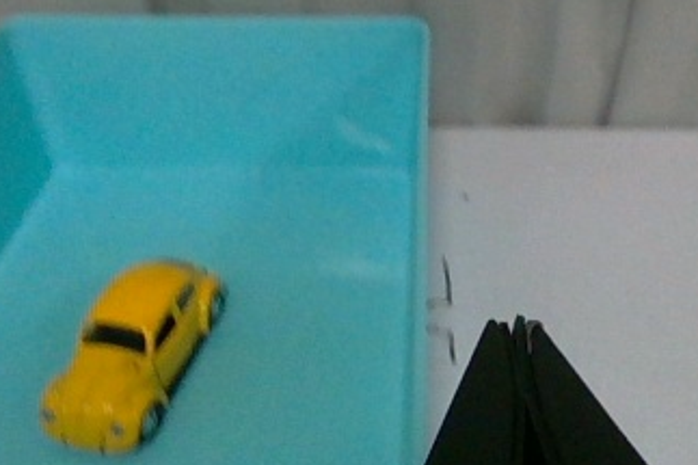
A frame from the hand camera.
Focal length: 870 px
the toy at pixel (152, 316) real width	4.7 centimetres.
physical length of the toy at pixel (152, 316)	9.1 centimetres.
